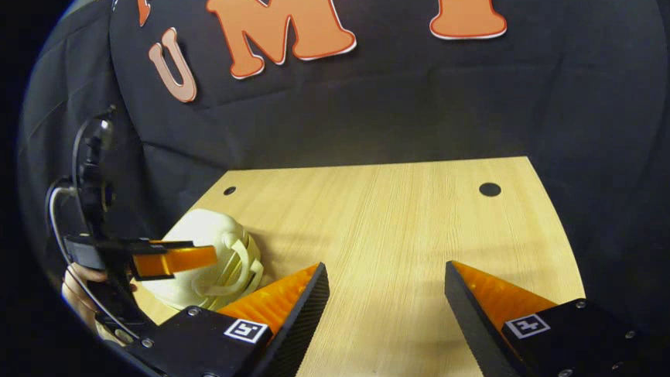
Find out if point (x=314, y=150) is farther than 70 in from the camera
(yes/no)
no
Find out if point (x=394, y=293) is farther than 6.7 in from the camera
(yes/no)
yes
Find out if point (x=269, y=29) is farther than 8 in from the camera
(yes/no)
yes
